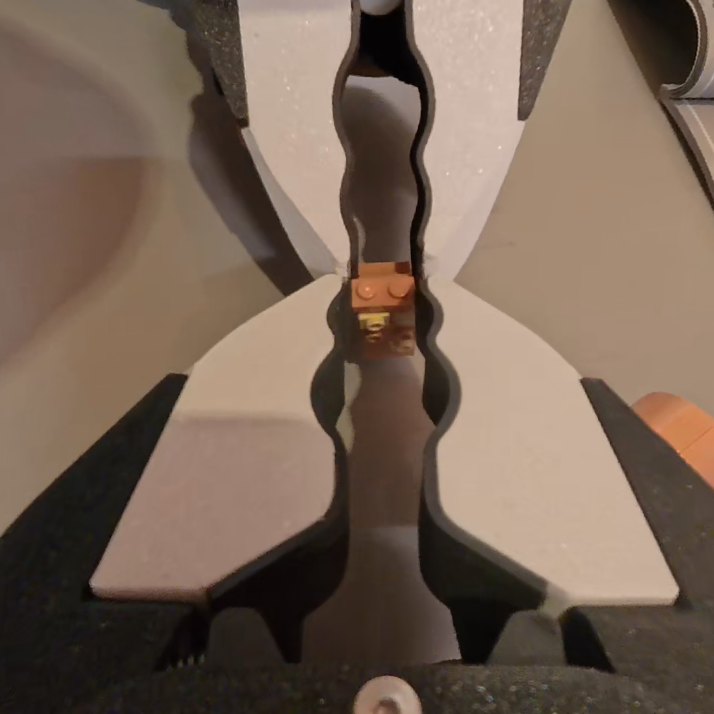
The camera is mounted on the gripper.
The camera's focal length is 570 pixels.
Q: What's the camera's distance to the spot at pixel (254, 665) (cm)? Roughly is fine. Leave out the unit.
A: 6
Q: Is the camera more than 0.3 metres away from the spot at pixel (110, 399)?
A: No.
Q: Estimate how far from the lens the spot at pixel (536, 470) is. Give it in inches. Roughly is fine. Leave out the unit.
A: 3
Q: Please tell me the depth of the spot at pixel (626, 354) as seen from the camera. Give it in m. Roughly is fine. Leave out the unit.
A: 0.19
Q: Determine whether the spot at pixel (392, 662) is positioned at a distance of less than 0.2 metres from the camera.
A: Yes.
